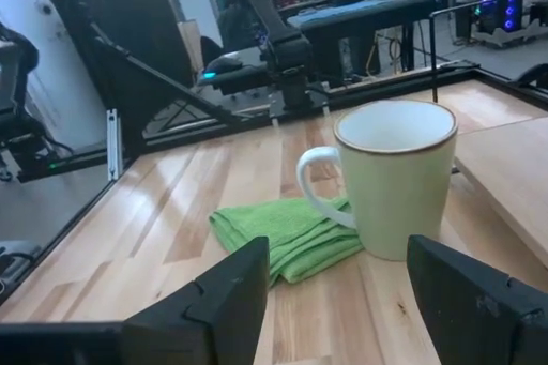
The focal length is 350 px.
Starting at the middle of the photo, does the path to the light green mug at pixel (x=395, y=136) head towards or away from the left border?
away from
With 12 o'clock as straight ahead, which is closer to the direction of the light green mug for a viewer at the camera looking where it looks: 3 o'clock or 9 o'clock?
3 o'clock
